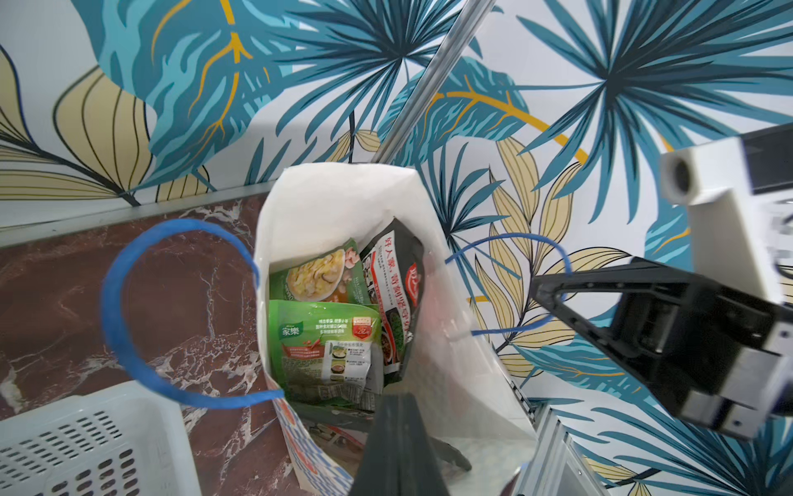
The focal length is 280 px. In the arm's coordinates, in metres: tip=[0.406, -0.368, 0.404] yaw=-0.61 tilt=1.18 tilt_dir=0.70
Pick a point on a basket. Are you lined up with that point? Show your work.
Basket: pixel (105, 443)
Spot straight below the gripper: (237, 449)
Gap right in the picture: about -0.130 m
Gap up in the picture: about 0.002 m
Picture right, in the arm's axes = (cos(yaw), sin(yaw)) = (cos(-0.61), sin(-0.61)) = (0.820, -0.573)
Picture up, in the arm's axes = (-sin(yaw), cos(yaw)) = (0.573, 0.820)
Move = gap right * picture right + gap up * picture up = -0.130 * (0.820, -0.573) + 0.002 * (0.573, 0.820) = (-0.105, 0.076) m
New position = tip + move = (0.406, -0.368) + (-0.105, 0.076) = (0.301, -0.292) m
Length of the move = sqrt((-0.105)^2 + 0.076^2) = 0.130 m
Lined up (within 0.02 m)? 0.130 >= 0.02, so no
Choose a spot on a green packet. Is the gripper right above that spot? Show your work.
Green packet: pixel (326, 280)
Spot straight below the gripper: (237, 449)
Gap right in the picture: about 0.047 m
Gap up in the picture: about 0.195 m
Picture right, in the arm's axes = (cos(yaw), sin(yaw)) = (cos(-0.61), sin(-0.61)) = (0.820, -0.573)
Picture up, in the arm's axes = (-sin(yaw), cos(yaw)) = (0.573, 0.820)
Move = gap right * picture right + gap up * picture up = 0.047 * (0.820, -0.573) + 0.195 * (0.573, 0.820) = (0.150, 0.133) m
New position = tip + move = (0.406, -0.368) + (0.150, 0.133) = (0.556, -0.235) m
Length of the move = sqrt(0.150^2 + 0.133^2) = 0.200 m
Lined up (within 0.02 m)? 0.200 >= 0.02, so no
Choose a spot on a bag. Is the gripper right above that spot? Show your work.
Bag: pixel (381, 199)
Spot straight below the gripper: (237, 449)
Gap right in the picture: about 0.065 m
Gap up in the picture: about 0.251 m
Picture right, in the arm's axes = (cos(yaw), sin(yaw)) = (cos(-0.61), sin(-0.61)) = (0.820, -0.573)
Picture up, in the arm's axes = (-sin(yaw), cos(yaw)) = (0.573, 0.820)
Move = gap right * picture right + gap up * picture up = 0.065 * (0.820, -0.573) + 0.251 * (0.573, 0.820) = (0.197, 0.169) m
New position = tip + move = (0.406, -0.368) + (0.197, 0.169) = (0.603, -0.199) m
Length of the move = sqrt(0.197^2 + 0.169^2) = 0.260 m
Lined up (within 0.02 m)? 0.260 >= 0.02, so no
